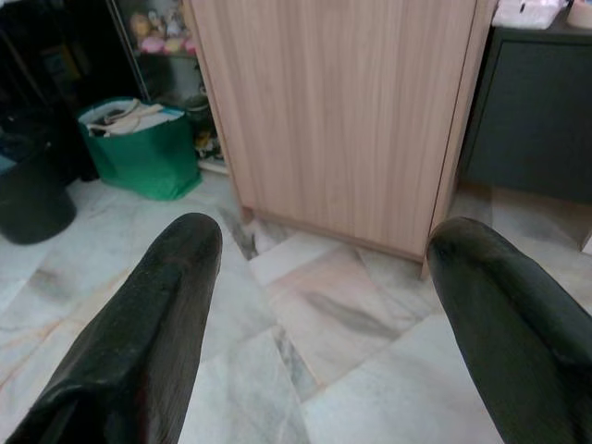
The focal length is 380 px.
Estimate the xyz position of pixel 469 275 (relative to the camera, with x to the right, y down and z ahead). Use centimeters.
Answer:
(3.8, 1.2, 8.2)

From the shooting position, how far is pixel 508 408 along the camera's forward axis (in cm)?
7.1

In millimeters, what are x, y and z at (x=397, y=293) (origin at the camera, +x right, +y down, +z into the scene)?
(259, 188, 976)

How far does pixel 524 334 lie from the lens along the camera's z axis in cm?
6.4

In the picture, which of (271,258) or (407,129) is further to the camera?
(271,258)

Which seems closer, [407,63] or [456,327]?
[456,327]

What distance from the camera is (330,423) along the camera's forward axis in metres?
0.756

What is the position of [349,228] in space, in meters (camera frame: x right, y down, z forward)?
(0.137, 0.019, 1.005)

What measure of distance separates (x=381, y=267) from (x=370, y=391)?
350mm

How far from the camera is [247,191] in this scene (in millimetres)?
1097

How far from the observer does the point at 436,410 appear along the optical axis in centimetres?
75.9

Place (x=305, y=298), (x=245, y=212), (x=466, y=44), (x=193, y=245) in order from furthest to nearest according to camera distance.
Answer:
1. (x=245, y=212)
2. (x=305, y=298)
3. (x=466, y=44)
4. (x=193, y=245)

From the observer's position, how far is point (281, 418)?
77.0 centimetres

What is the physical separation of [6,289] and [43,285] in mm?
115

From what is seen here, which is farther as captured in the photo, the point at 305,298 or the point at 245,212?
the point at 245,212

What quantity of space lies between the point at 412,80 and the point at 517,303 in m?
0.682

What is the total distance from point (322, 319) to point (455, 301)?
876 mm

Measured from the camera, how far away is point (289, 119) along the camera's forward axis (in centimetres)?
85.7

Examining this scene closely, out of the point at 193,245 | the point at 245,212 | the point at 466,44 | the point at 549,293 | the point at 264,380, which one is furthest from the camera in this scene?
the point at 245,212

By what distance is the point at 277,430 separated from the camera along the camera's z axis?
0.753 meters

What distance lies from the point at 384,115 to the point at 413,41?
15.0 cm

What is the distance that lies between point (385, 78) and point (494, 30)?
243 millimetres

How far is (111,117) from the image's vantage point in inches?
52.93
